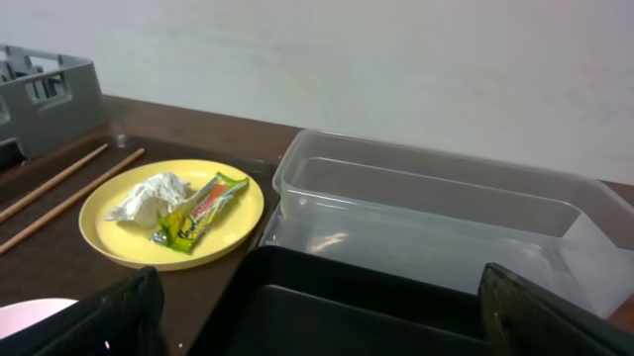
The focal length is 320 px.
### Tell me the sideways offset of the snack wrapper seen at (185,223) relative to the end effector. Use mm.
132 millimeters left

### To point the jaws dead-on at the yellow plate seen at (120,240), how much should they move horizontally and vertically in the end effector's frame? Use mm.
193 millimeters left; 118 millimeters down

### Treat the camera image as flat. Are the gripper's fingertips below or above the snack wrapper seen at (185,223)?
below

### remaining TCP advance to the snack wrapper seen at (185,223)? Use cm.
20.5 centimeters

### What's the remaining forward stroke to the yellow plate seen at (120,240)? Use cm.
18.8 centimeters

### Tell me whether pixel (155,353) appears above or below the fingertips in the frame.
below

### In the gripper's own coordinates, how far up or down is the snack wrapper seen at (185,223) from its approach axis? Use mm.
109 millimeters down

